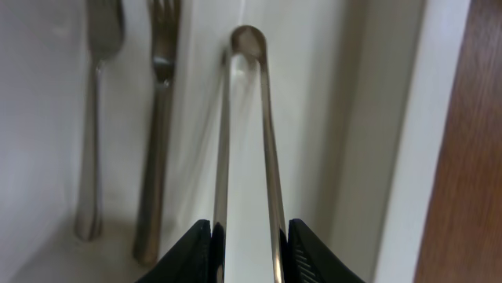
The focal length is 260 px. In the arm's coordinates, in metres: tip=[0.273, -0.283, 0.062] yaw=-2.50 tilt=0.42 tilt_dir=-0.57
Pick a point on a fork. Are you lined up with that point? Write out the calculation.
Fork: at (158, 141)
Where the gripper would land: (266, 189)
Error right in the image ≈ -0.071 m
Error up in the image ≈ 0.028 m
Image right, in the arm's axes = (cos(yaw), sin(yaw)) = (cos(-2.50), sin(-2.50)) = (-0.801, -0.598)
Image up, in the arm's axes = (-sin(yaw), cos(yaw)) = (0.598, -0.801)
Move = error right × image right + error up × image up = -0.071 × (-0.801, -0.598) + 0.028 × (0.598, -0.801) = (0.074, 0.020) m
Target = tip + move = (0.273, -0.283) + (0.074, 0.020) = (0.347, -0.263) m
Distance to move = √(0.074² + 0.020²) = 0.077 m
Lined up (within 0.02 m)? 0.077 ≥ 0.02, so no
